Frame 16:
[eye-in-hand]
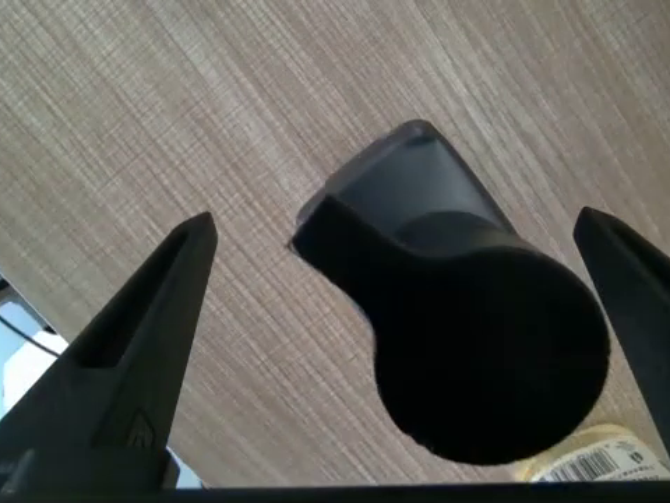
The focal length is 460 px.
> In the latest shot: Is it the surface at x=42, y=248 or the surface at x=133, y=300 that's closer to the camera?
the surface at x=133, y=300
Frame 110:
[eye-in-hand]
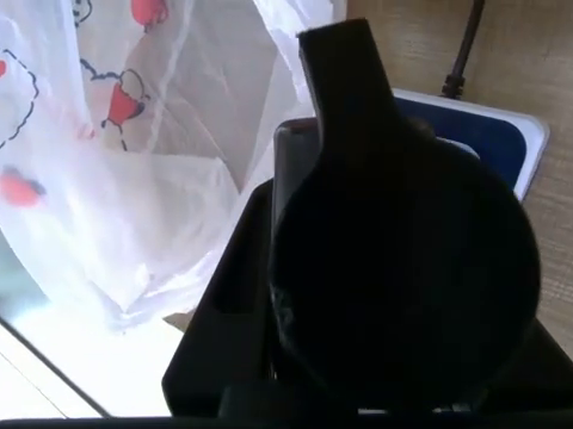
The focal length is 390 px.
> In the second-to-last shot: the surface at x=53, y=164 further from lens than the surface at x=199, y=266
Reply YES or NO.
YES
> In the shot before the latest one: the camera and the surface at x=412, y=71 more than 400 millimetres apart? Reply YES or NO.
NO
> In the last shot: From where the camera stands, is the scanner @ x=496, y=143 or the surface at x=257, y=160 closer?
the scanner @ x=496, y=143
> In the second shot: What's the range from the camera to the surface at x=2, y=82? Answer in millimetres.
around 239 millimetres
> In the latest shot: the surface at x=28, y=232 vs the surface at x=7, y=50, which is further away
the surface at x=28, y=232
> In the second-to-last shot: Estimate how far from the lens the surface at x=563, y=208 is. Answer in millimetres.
around 183 millimetres
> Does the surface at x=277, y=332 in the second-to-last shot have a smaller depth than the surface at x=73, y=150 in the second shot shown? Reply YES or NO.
YES
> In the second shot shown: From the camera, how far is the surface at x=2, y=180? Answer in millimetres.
around 262 millimetres
